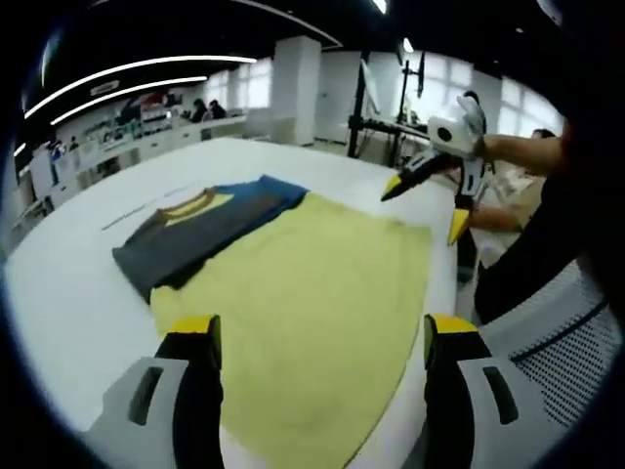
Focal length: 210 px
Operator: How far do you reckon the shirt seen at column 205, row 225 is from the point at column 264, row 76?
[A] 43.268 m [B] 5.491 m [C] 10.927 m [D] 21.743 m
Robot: B
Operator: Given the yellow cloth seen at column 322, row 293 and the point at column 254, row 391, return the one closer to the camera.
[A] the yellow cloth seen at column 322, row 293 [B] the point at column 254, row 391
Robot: B
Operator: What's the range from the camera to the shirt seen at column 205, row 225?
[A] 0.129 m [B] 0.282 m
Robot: B
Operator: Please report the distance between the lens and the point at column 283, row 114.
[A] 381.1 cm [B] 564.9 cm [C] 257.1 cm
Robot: A
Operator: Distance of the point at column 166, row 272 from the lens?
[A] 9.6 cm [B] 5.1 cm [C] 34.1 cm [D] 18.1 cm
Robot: D
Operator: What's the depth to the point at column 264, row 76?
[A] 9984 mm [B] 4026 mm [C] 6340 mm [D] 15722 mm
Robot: B
